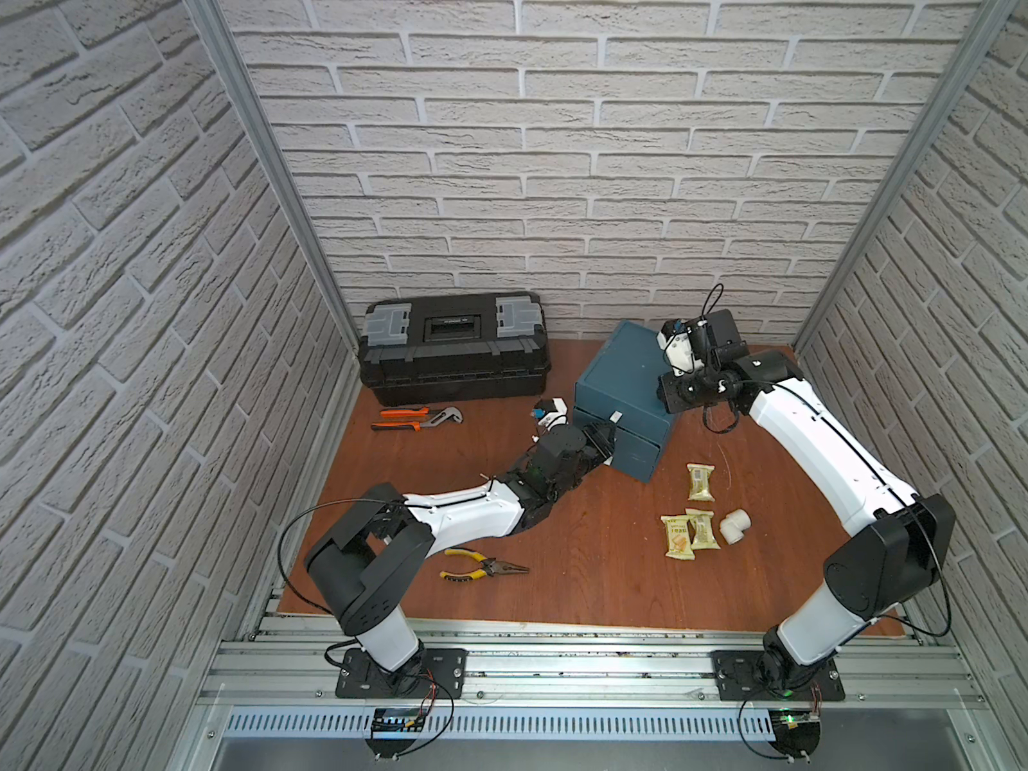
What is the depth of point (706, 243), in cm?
104.1
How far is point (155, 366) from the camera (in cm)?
63.4
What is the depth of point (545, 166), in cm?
91.0
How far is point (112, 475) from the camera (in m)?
0.577
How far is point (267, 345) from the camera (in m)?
0.891
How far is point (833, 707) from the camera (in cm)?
73.1
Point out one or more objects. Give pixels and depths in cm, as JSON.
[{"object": "black plastic toolbox", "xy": [471, 347], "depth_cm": 98.8}]
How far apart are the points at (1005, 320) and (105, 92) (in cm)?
124.3
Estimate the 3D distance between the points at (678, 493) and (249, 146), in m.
1.052
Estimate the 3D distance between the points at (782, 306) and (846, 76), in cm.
50.5
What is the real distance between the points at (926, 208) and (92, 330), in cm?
128.7
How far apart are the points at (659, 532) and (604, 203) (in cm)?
67.9
